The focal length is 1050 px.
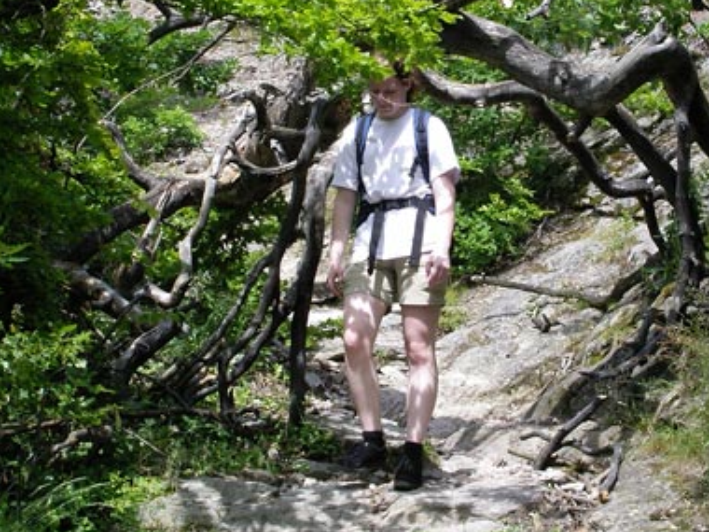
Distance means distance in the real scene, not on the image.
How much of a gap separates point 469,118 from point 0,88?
319 inches

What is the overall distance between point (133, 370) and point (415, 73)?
7.40ft

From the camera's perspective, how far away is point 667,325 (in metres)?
6.05

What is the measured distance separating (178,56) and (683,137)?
4796mm

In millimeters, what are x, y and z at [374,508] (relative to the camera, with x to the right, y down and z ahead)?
(95, 1128, 4991)

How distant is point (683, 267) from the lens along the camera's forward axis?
248 inches

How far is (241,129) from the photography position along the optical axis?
6.54 meters

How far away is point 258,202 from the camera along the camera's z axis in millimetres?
7341

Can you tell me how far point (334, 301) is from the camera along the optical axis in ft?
35.2

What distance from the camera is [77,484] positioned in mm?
4808

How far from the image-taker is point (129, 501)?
4.78 meters

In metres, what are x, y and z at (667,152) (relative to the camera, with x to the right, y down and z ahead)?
(3.12, -1.13, 10.30)

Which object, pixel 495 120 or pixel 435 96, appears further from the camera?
pixel 495 120

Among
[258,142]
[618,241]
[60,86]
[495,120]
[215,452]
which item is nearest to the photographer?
[60,86]

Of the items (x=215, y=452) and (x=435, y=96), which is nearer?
(x=215, y=452)

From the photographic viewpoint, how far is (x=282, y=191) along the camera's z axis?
821 cm

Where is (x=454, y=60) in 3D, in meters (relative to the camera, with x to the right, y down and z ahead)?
(1.12, -2.31, 11.69)

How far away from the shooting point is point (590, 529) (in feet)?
15.0

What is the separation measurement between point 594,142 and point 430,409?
756 centimetres

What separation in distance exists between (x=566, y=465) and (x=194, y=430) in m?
2.02

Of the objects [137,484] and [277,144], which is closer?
[137,484]

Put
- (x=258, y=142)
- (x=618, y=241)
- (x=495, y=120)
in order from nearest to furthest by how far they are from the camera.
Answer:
(x=258, y=142) → (x=618, y=241) → (x=495, y=120)

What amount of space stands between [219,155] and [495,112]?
239 inches
